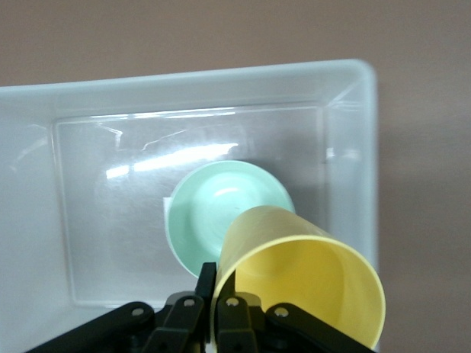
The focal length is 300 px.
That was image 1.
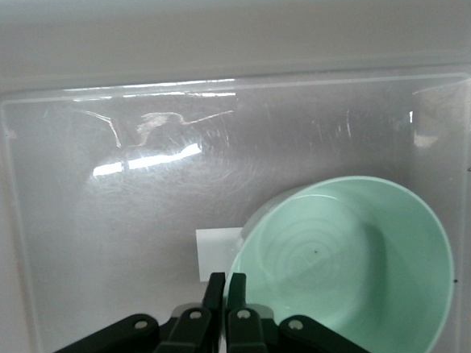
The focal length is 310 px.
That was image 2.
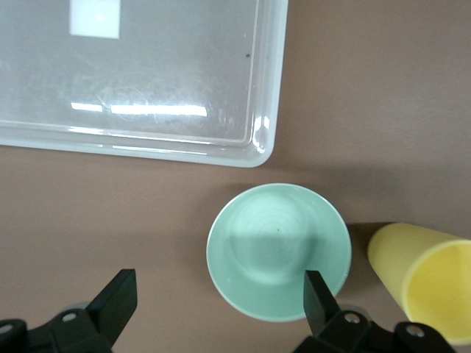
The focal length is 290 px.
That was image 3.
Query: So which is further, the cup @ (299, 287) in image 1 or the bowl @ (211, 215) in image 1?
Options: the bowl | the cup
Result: the bowl
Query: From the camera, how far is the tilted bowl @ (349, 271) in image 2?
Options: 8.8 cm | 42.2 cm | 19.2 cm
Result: 19.2 cm
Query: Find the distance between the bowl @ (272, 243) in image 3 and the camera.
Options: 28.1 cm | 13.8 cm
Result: 28.1 cm
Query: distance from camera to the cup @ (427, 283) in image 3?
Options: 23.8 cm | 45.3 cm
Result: 23.8 cm
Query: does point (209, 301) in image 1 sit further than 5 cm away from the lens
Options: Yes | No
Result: Yes
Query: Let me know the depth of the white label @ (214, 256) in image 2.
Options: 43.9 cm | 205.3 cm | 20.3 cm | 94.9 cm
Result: 20.3 cm
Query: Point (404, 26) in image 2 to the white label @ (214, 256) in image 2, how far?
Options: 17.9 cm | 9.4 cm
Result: 17.9 cm
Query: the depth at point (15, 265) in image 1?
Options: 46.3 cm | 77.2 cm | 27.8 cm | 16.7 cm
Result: 27.8 cm
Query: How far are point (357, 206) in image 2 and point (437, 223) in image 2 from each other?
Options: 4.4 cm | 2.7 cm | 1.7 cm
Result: 4.4 cm
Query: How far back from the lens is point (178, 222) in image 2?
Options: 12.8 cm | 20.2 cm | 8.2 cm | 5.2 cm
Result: 20.2 cm
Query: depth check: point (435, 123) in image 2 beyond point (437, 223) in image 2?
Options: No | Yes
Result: Yes
